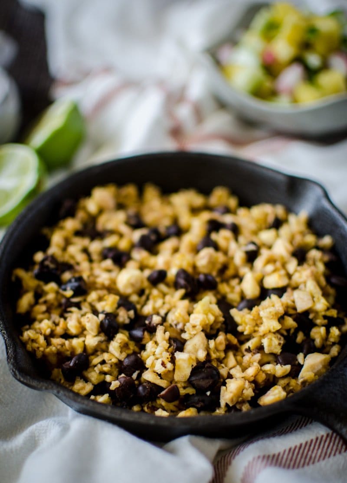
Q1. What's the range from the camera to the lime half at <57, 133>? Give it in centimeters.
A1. 41.4 cm.

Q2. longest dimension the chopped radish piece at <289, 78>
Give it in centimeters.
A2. 2.2 cm.

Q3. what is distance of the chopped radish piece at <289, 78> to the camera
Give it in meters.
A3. 0.430 m.

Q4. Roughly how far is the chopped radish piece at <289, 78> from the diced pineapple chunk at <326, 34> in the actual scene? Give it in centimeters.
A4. 3.4 cm.

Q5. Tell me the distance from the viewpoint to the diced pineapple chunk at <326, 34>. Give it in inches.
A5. 16.9 in.

